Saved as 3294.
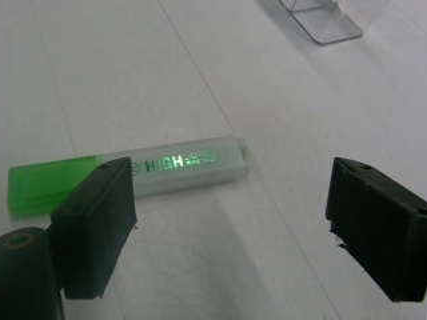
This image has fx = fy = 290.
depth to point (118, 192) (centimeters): 8.4
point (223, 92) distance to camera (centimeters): 19.6
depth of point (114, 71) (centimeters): 18.6
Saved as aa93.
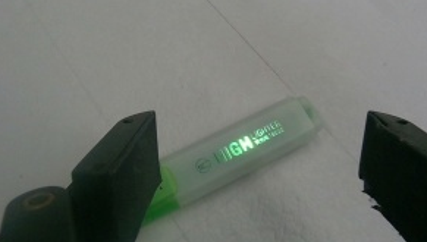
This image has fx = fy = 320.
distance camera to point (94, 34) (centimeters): 18.9
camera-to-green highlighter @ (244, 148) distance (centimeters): 15.0
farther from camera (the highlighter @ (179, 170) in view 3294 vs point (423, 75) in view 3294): point (423, 75) in view 3294
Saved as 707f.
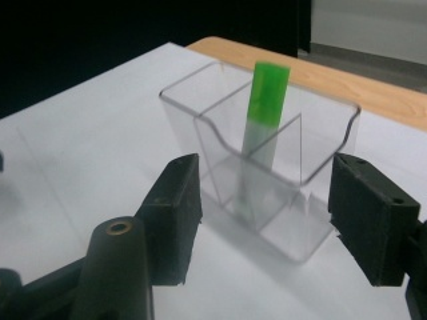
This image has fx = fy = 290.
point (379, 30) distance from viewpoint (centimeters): 136.4
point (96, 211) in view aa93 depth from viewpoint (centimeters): 7.0
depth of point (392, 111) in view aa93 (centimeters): 17.6
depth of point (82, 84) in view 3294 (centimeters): 17.6
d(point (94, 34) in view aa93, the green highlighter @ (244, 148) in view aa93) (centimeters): 11.2
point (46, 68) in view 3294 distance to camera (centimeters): 17.7
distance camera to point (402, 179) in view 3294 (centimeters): 19.3
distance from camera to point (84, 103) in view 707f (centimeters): 45.3
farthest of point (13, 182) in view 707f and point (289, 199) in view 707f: point (13, 182) in view 707f
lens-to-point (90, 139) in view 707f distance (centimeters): 38.1
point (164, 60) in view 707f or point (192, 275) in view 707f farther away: point (164, 60) in view 707f
